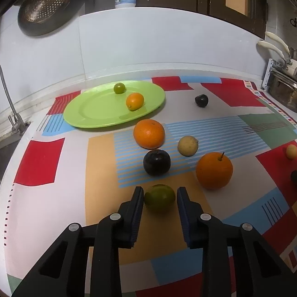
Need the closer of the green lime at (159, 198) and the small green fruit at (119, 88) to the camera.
the green lime
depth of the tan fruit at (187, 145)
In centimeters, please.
16.8 cm
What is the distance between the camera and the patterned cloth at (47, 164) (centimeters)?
16.3 cm
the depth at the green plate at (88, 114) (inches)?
9.8 in
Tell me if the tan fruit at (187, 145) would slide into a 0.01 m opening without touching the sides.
no
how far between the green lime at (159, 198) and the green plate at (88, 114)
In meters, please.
0.228 m
